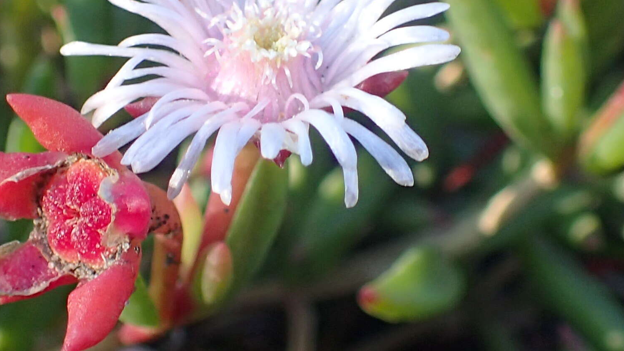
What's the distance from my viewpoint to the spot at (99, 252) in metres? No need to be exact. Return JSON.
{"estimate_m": 0.08}
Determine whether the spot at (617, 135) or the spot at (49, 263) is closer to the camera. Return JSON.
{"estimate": "spot at (49, 263)"}
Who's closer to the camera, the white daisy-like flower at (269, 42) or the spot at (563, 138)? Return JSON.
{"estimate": "white daisy-like flower at (269, 42)"}
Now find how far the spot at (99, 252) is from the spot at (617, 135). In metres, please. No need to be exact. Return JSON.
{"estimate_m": 0.04}
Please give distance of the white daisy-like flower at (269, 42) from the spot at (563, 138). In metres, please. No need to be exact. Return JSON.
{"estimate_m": 0.03}
